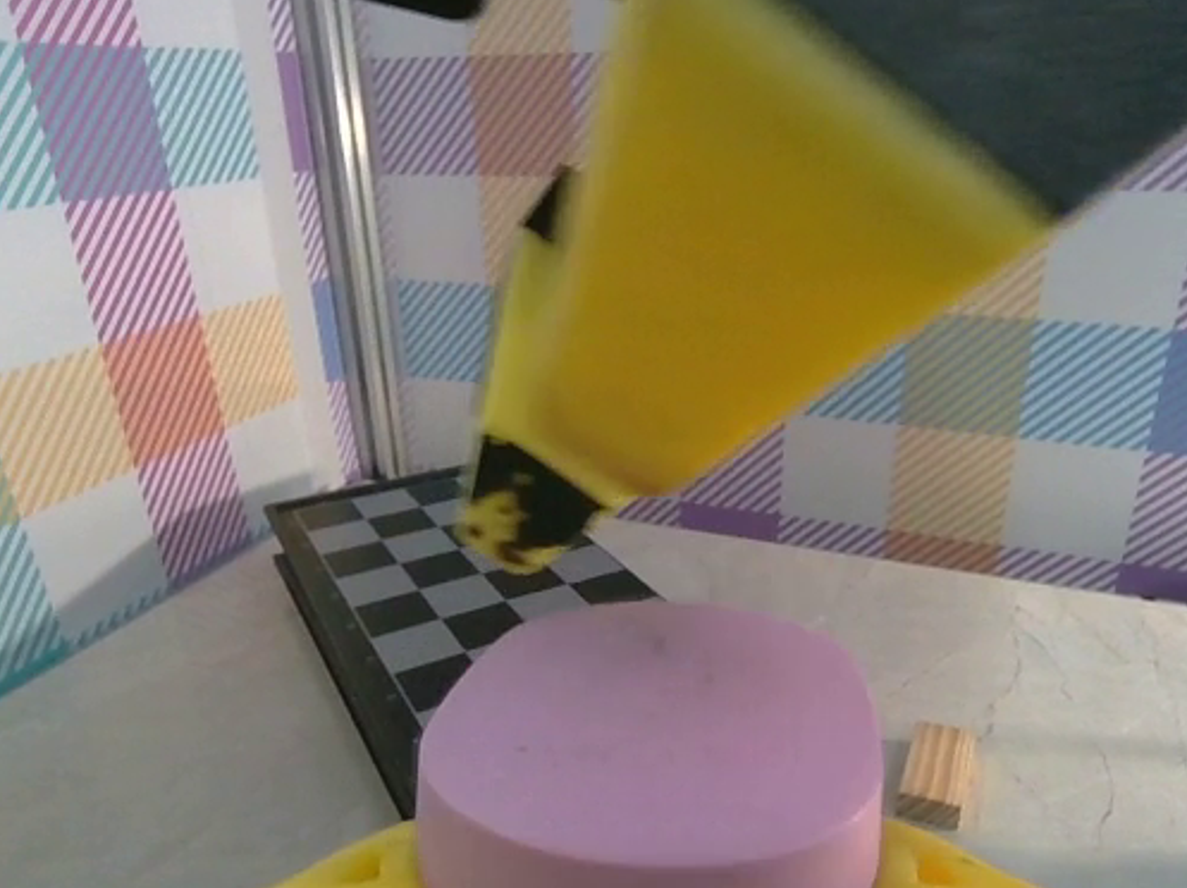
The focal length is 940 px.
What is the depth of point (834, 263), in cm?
6.8
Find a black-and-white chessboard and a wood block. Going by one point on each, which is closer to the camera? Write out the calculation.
Black-and-white chessboard: pixel (400, 605), depth ≈ 54.8 cm
Wood block: pixel (935, 796), depth ≈ 43.2 cm
Depths: 43.2 < 54.8
Closer: wood block
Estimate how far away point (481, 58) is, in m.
0.725
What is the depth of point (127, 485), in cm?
64.7
